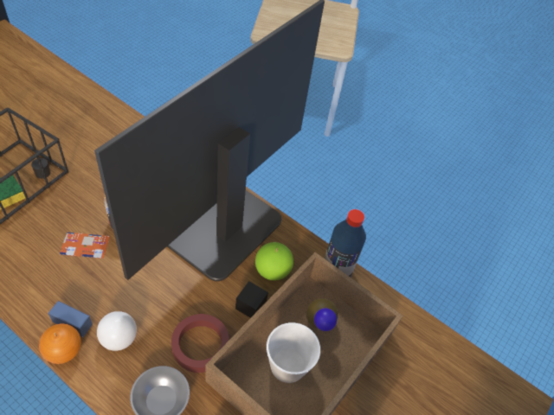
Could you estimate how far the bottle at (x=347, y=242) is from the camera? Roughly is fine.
about 97 centimeters
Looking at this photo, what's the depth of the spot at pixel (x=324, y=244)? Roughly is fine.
about 114 centimeters
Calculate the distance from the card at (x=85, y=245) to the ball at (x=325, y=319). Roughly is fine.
about 51 centimeters
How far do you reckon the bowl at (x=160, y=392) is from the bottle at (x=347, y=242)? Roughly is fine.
about 41 centimeters
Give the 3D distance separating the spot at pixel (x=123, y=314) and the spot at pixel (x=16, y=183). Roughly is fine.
about 41 centimeters
